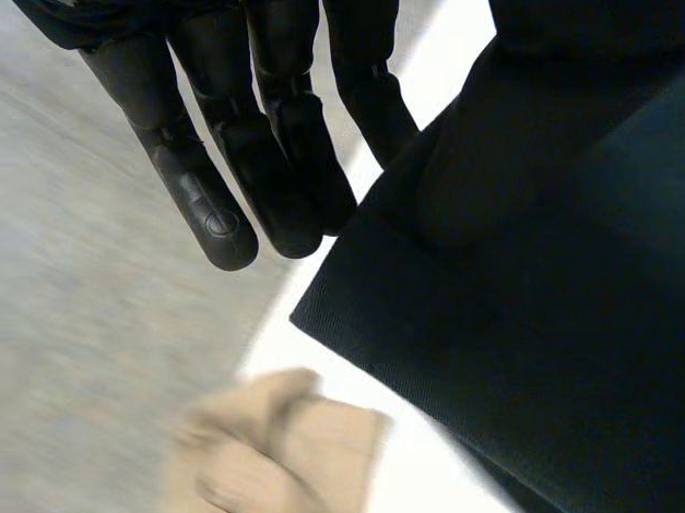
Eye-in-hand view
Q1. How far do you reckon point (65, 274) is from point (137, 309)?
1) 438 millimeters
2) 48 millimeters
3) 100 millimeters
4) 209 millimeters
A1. 3) 100 millimeters

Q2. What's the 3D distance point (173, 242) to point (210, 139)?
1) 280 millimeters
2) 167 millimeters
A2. 2) 167 millimeters

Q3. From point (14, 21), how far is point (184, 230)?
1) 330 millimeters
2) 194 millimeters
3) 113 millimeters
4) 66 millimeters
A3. 1) 330 millimeters

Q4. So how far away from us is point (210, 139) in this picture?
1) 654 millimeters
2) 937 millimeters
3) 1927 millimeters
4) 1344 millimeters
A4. 1) 654 millimeters

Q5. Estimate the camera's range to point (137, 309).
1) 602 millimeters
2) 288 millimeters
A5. 1) 602 millimeters

